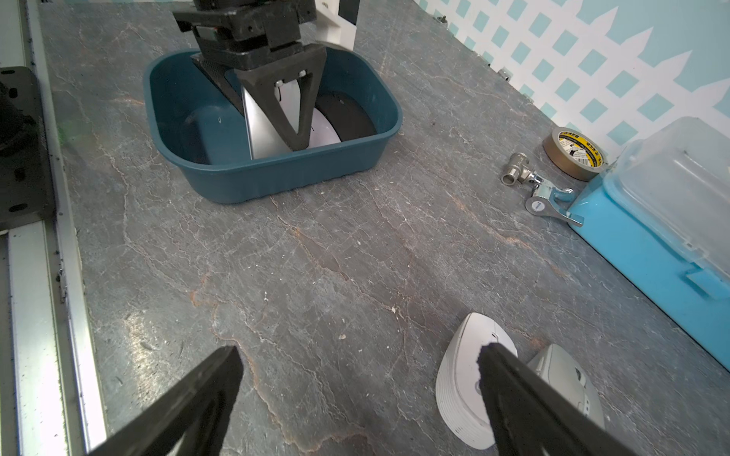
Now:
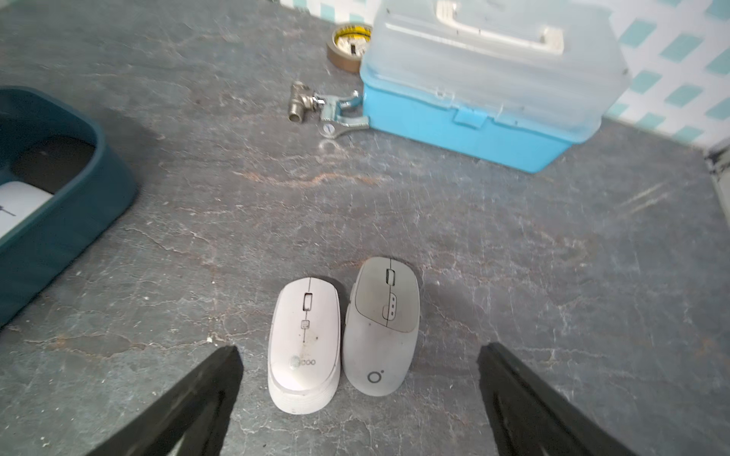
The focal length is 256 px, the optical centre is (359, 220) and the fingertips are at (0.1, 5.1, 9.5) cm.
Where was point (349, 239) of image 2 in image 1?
[528, 311]
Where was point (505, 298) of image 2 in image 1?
out of view
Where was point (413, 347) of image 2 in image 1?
out of view
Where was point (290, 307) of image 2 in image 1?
[479, 337]
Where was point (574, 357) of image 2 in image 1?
out of view
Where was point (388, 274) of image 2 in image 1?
[579, 374]
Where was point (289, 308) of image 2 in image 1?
[478, 337]
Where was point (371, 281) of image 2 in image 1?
[564, 369]
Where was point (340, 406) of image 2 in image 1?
out of view
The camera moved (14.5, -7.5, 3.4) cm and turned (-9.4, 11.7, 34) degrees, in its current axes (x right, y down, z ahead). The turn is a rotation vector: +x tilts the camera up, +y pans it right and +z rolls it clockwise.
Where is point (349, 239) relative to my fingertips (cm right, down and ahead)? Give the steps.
Match in image 1: (528, 311)
Lens distortion: small
Without the rotation = (528, 311) rotated by (9.4, -11.7, -34) degrees = (469, 180)
Disparity in x = 469 - 349 = 120 px
Pixels from centre = 469 - 359 = 110 px
Depth = (focal length * move right - pixels from centre * move ahead) / disparity = (256 * 14.5 - 110 * 3.4) / 120 = (3712 - 374) / 120 = 3338 / 120 = 27.8 cm
Right of the camera: about -1.1 cm
Down from the camera: about 1.9 cm
From the fingertips = (right, down, depth) - fingertips = (-1.1, 1.9, 27.8) - (0.1, 5.1, 9.5) = (-1.2, -3.2, 18.3) cm
Between the fingers? no
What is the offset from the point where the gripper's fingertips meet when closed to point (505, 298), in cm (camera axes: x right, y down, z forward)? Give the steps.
Match in image 1: out of view, so can't triangulate
Estimated depth: about 26.8 cm
Right of the camera: about 15.4 cm
Down from the camera: about 7.7 cm
From the fingertips = (right, down, depth) - fingertips = (15.4, 7.7, 26.8) - (0.1, 5.1, 9.5) = (15.3, 2.6, 17.3) cm
Between the fingers? no
